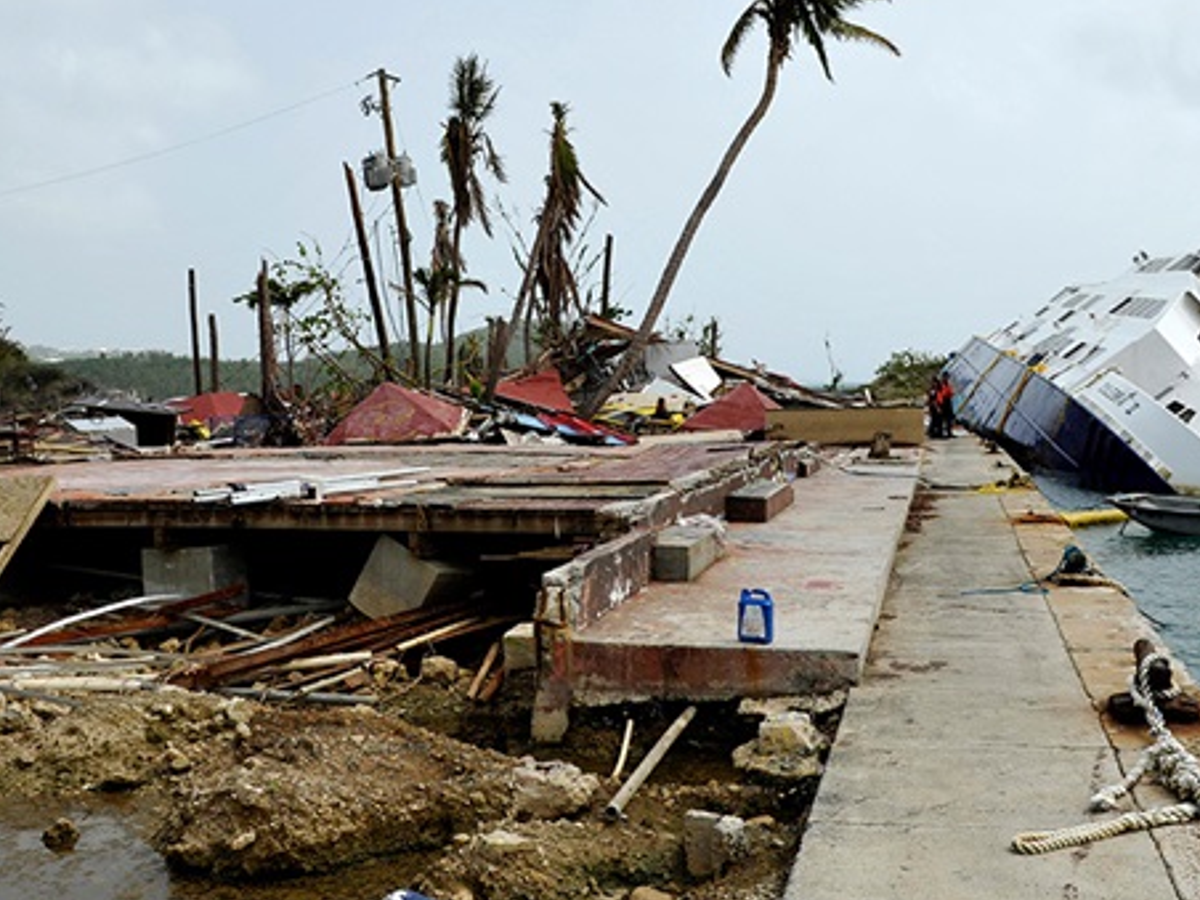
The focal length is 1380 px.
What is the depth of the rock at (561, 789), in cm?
539.1
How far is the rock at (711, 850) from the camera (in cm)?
474.6
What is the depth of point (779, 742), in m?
5.695
